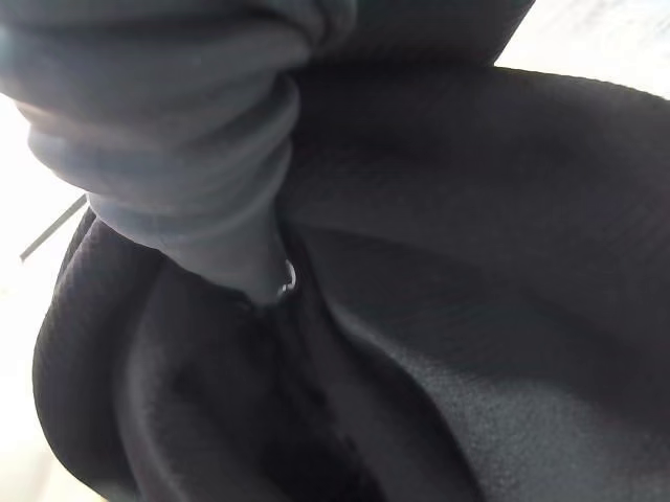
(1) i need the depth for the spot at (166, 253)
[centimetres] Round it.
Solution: 7 cm.
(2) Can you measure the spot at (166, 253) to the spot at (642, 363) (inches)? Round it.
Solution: 4 in.
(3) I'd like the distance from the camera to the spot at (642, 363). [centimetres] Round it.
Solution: 6 cm.
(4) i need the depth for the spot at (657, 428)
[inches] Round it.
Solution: 2 in.
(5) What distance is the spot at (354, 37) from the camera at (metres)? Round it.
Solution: 0.06 m.
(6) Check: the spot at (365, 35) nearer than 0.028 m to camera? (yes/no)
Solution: No.
